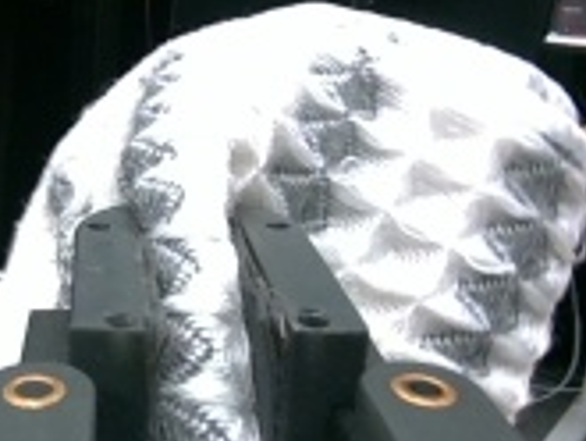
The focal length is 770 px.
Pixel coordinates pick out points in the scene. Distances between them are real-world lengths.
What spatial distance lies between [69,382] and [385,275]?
7.2cm

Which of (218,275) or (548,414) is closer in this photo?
(218,275)

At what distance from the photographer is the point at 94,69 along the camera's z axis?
1.74 metres

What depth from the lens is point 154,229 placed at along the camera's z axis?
0.313 feet

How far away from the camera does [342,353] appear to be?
0.08 meters

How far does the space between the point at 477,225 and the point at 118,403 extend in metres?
0.08

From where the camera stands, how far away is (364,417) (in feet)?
0.25

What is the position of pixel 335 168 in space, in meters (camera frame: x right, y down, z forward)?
(0.006, -0.009, 0.136)

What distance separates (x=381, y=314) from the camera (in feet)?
0.42

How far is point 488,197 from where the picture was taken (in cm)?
14.1

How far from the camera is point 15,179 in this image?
1.76 m

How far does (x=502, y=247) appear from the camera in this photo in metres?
0.14

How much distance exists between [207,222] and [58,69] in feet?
5.85

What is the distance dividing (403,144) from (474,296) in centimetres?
2.8

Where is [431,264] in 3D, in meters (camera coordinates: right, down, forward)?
(0.021, 0.007, 0.134)

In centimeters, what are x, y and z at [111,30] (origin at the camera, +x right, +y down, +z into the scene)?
(-41.5, -44.0, 173.7)

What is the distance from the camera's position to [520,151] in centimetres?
14.5

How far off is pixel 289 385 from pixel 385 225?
0.197ft
